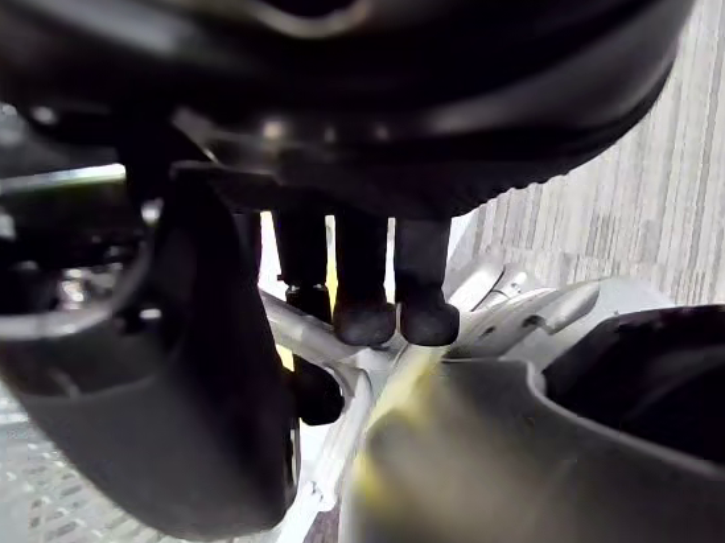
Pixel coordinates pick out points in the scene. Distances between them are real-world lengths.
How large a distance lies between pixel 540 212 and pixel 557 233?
0.047m

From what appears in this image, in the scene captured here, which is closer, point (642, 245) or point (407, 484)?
point (407, 484)

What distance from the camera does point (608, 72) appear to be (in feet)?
0.162

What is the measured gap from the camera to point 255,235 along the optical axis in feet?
0.309

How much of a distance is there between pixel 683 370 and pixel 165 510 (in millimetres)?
127

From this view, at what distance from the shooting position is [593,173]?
2.185 feet

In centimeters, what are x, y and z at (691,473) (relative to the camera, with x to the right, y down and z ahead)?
(6.0, 3.7, 7.0)

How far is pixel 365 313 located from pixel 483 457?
5.0 centimetres

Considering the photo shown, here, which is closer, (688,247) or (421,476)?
(421,476)

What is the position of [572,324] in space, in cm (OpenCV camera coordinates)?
(8.3, 2.1, 15.6)

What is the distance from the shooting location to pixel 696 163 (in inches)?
25.72

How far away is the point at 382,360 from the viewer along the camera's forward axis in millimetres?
119

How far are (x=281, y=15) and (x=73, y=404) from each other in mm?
55

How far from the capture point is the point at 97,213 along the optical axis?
5.0 centimetres

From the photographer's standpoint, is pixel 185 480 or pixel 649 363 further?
pixel 649 363

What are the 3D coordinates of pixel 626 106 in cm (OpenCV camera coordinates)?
(3.7, -2.3, 5.6)

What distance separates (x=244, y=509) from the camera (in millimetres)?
86

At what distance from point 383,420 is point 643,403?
7.6 centimetres

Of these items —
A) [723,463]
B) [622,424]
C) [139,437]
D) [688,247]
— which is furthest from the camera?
[688,247]

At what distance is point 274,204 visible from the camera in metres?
0.067

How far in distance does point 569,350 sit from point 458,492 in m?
0.073

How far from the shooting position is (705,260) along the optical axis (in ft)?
2.166

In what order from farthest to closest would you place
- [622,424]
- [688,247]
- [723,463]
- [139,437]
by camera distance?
[688,247]
[622,424]
[723,463]
[139,437]
